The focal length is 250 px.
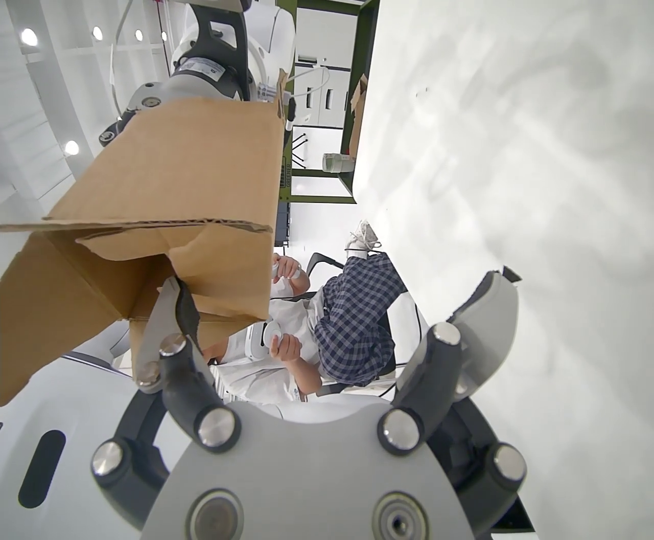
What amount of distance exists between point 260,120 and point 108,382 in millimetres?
367

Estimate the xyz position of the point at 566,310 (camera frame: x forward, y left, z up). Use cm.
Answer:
(16.0, -17.4, -3.3)

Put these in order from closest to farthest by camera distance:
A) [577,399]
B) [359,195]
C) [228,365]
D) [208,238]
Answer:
[208,238]
[577,399]
[359,195]
[228,365]

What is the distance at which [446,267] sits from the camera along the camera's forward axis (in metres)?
0.292

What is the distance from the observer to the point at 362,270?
68.3 cm

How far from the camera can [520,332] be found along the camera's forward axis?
7.81 inches

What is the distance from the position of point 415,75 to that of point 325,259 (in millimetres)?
796

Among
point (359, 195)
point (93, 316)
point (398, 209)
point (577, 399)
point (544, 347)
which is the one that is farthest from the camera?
point (359, 195)

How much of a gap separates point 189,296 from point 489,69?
11.76 inches

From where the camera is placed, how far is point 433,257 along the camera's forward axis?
31.3 cm

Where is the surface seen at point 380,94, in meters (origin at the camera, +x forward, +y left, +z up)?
(0.414, -0.103, 0.296)

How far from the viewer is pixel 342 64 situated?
1237 millimetres

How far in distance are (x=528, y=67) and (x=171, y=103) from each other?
25.5cm

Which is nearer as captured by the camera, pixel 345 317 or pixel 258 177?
pixel 258 177

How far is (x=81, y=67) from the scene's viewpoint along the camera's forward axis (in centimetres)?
329.2

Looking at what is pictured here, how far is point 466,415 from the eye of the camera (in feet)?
0.246

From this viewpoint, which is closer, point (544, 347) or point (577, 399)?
point (577, 399)

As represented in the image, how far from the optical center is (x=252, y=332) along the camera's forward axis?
0.756 metres

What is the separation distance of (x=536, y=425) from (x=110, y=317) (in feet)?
1.030

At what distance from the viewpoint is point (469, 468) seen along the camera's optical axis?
0.214ft

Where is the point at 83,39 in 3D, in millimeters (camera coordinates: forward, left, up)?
(3230, 3766, 3534)

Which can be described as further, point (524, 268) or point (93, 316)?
point (524, 268)

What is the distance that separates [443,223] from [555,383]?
18.6cm
